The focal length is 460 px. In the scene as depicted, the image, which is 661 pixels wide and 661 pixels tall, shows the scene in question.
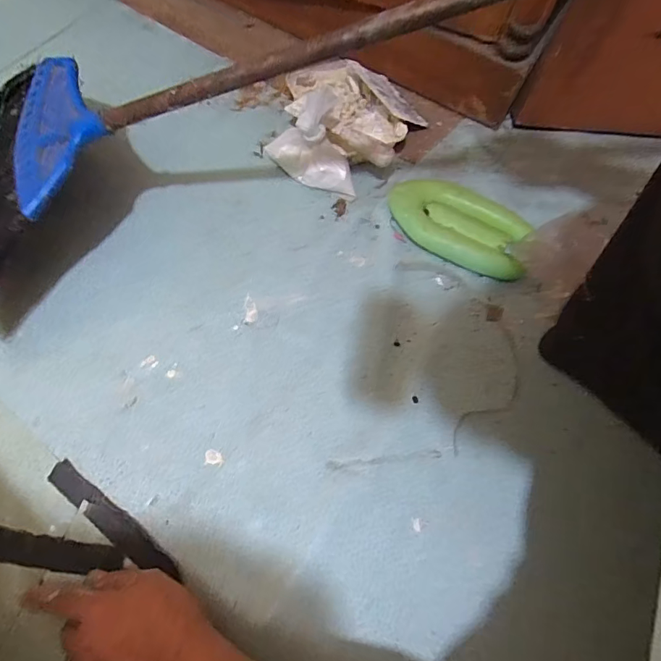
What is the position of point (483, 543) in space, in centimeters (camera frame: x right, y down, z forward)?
(14.4, 20.2, 45.0)

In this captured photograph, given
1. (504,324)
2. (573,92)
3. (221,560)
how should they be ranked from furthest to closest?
(573,92) → (504,324) → (221,560)

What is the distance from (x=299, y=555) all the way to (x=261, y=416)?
0.136 metres

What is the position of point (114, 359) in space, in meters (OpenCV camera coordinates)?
(-0.236, 0.032, 0.482)

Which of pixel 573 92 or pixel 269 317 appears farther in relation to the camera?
pixel 573 92

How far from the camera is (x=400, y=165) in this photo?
2.088 feet

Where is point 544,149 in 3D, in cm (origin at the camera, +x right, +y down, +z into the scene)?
(29.8, -25.4, 65.9)

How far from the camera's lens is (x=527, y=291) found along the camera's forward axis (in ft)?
1.847

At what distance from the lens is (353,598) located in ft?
1.366

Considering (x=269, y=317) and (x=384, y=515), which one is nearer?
(x=384, y=515)

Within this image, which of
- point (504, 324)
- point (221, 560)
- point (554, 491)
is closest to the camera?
point (221, 560)

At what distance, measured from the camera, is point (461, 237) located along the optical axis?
558 millimetres

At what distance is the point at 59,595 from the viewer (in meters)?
0.354

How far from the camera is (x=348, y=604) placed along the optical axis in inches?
16.29

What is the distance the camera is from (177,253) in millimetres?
533

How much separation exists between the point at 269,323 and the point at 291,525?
21.3cm

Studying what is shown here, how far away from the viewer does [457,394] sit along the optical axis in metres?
0.502

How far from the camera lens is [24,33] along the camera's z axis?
698mm

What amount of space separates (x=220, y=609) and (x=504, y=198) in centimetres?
57.1

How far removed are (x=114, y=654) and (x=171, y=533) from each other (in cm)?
11.3

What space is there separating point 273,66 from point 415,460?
38.0 centimetres

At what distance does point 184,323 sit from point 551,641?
0.466 meters

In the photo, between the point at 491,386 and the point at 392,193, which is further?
the point at 392,193
